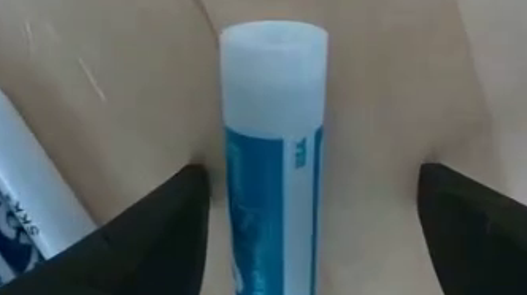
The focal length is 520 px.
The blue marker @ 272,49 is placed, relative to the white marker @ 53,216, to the right in this shot.
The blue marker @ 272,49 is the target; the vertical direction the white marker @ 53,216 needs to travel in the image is up.
